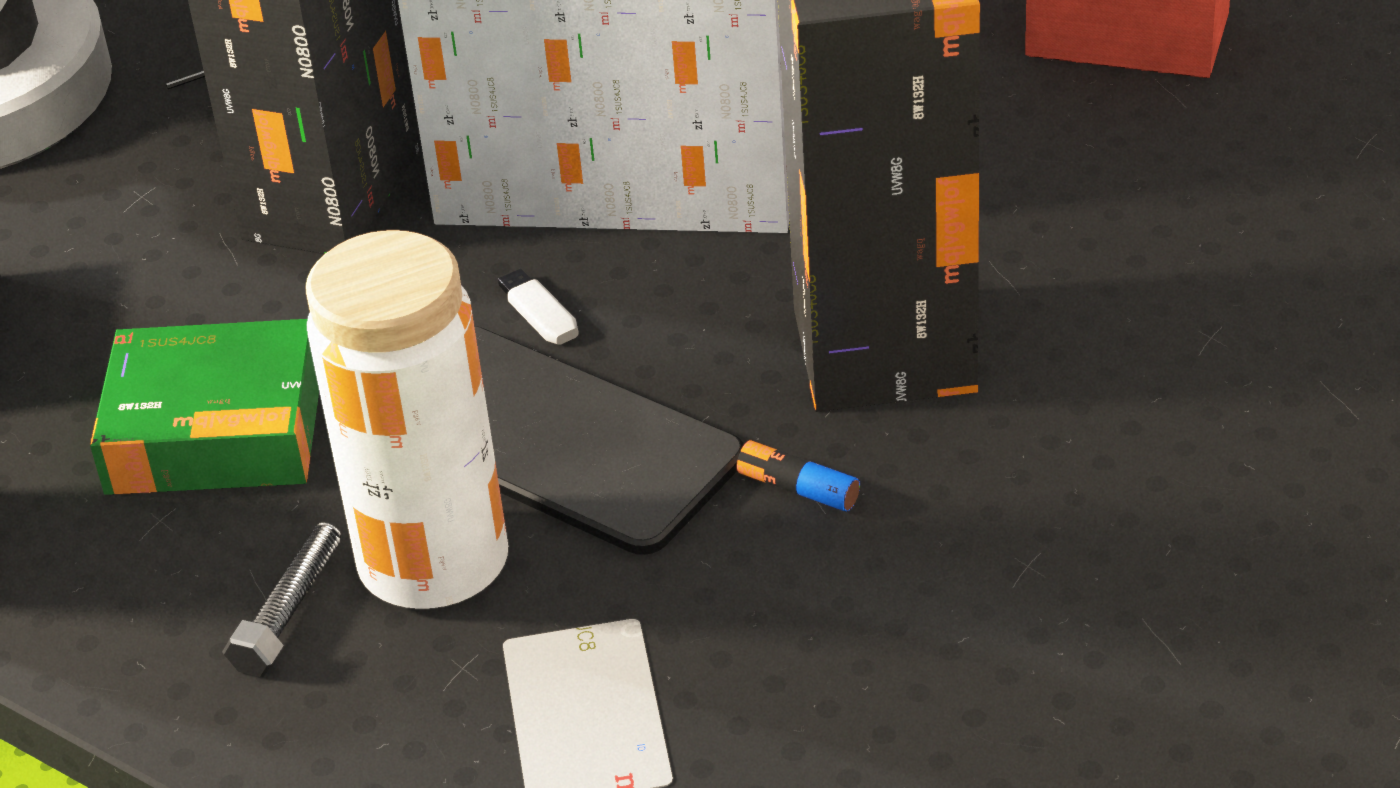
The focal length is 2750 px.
[request] Along the viewing direction, how far away is the plug at (x=539, y=307), in cm?
[reply] 120.9 centimeters
[request] please estimate depth for the box at (x=883, y=195)
Answer in cm.
[reply] 108.5 centimeters
[request] please estimate depth for the phone at (x=597, y=448)
Answer in cm.
[reply] 113.8 centimeters
